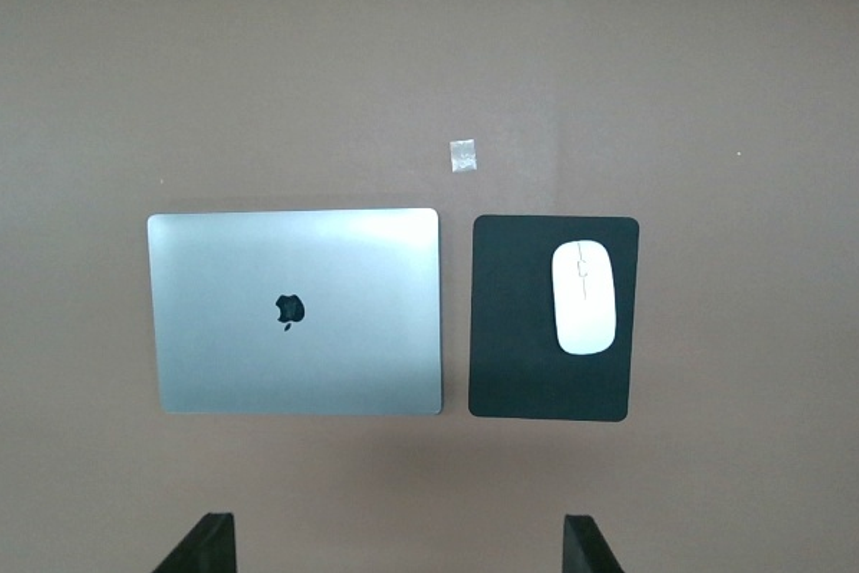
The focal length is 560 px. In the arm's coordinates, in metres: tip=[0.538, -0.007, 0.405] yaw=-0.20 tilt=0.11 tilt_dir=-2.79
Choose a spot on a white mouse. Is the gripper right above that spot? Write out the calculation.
White mouse: pixel (582, 272)
Going straight down, the gripper lands at: (461, 320)
Error right in the picture: about 0.119 m
Error up in the picture: about 0.048 m
Picture right, in the arm's axes = (cos(yaw), sin(yaw)) = (cos(-0.20), sin(-0.20)) = (0.980, -0.199)
Picture up, in the arm's axes = (-sin(yaw), cos(yaw)) = (0.199, 0.980)
Move = error right * picture right + error up * picture up = 0.119 * (0.980, -0.199) + 0.048 * (0.199, 0.980) = (0.126, 0.023) m
Target = tip + move = (0.538, -0.007) + (0.126, 0.023) = (0.664, 0.016) m
Length of the move = sqrt(0.126^2 + 0.023^2) = 0.128 m
Lined up (within 0.02 m)? 0.128 >= 0.02, so no
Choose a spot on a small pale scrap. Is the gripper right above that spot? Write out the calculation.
Small pale scrap: pixel (464, 147)
Going straight down, the gripper lands at: (461, 320)
Error right in the picture: about 0.007 m
Error up in the picture: about 0.172 m
Picture right, in the arm's axes = (cos(yaw), sin(yaw)) = (cos(-0.20), sin(-0.20)) = (0.980, -0.199)
Picture up, in the arm's axes = (-sin(yaw), cos(yaw)) = (0.199, 0.980)
Move = error right * picture right + error up * picture up = 0.007 * (0.980, -0.199) + 0.172 * (0.199, 0.980) = (0.041, 0.167) m
Target = tip + move = (0.538, -0.007) + (0.041, 0.167) = (0.579, 0.160) m
Length of the move = sqrt(0.041^2 + 0.167^2) = 0.172 m
Lined up (within 0.02 m)? 0.172 >= 0.02, so no
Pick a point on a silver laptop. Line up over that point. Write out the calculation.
Silver laptop: pixel (302, 312)
Going straight down, the gripper lands at: (461, 320)
Error right in the picture: about -0.163 m
Error up in the picture: about 0.012 m
Picture right, in the arm's axes = (cos(yaw), sin(yaw)) = (cos(-0.20), sin(-0.20)) = (0.980, -0.199)
Picture up, in the arm's axes = (-sin(yaw), cos(yaw)) = (0.199, 0.980)
Move = error right * picture right + error up * picture up = -0.163 * (0.980, -0.199) + 0.012 * (0.199, 0.980) = (-0.157, 0.044) m
Target = tip + move = (0.538, -0.007) + (-0.157, 0.044) = (0.381, 0.037) m
Length of the move = sqrt((-0.157)^2 + 0.044^2) = 0.163 m
Lined up to begin with (within 0.02 m)? 0.163 >= 0.02, so no
